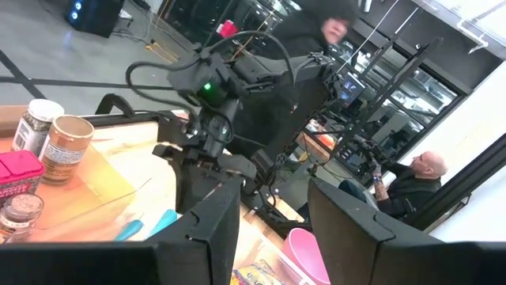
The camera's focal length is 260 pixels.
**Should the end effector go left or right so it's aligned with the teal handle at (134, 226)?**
Left

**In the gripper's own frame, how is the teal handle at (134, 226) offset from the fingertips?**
23.3 cm left, 24.6 cm down, 29.4 cm forward

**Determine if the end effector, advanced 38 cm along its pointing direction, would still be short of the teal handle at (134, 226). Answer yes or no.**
No

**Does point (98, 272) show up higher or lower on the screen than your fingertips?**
Lower

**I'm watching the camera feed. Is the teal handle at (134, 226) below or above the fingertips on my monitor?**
Below

